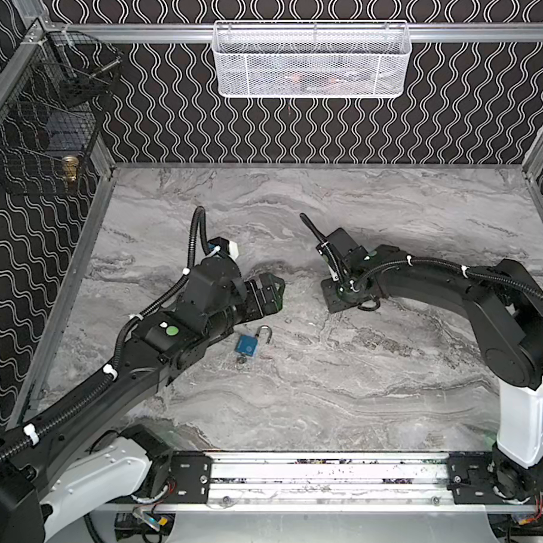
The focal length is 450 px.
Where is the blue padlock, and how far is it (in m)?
(247, 345), 0.902 m
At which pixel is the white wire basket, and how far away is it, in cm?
(365, 64), 95.8 cm
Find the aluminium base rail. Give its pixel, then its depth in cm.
(202, 481), 75.1 cm
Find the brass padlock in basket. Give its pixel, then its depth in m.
(71, 162), 0.826 m
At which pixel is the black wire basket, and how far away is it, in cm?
(40, 138), 94.5 cm
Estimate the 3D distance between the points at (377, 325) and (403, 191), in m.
0.393
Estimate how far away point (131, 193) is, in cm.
116.4
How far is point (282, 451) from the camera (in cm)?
79.5
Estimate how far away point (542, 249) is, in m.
1.060
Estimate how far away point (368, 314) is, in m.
0.955
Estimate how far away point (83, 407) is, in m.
0.469
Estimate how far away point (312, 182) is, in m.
1.185
